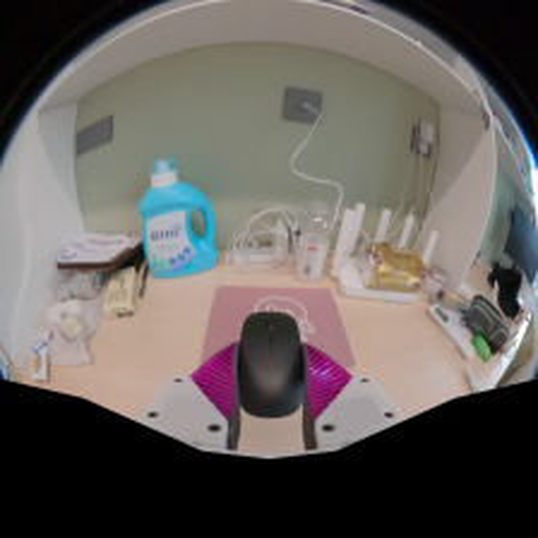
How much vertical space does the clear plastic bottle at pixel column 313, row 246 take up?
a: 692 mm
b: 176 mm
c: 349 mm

b

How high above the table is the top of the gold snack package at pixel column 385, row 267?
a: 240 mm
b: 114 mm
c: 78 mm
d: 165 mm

b

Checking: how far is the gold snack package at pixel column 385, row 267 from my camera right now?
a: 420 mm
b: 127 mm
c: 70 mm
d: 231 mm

a

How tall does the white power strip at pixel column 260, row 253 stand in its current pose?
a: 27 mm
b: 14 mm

a

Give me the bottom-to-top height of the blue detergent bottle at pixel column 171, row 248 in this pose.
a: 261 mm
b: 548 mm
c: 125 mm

a

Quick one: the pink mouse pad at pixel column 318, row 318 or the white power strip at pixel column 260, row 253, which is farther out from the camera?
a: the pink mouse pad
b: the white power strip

b

